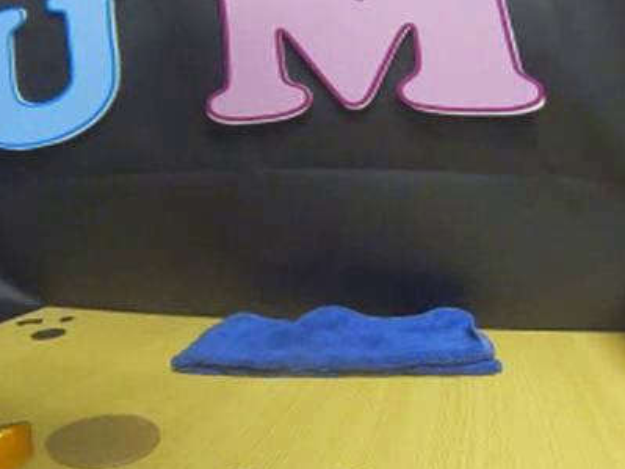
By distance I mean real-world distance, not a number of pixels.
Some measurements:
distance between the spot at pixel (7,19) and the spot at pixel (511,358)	91.0 centimetres
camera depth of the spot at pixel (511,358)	53.2 centimetres
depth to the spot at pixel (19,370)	54.1 centimetres
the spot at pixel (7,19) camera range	62.2 centimetres
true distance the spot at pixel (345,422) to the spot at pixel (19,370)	42.8 centimetres
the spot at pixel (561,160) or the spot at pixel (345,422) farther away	the spot at pixel (561,160)
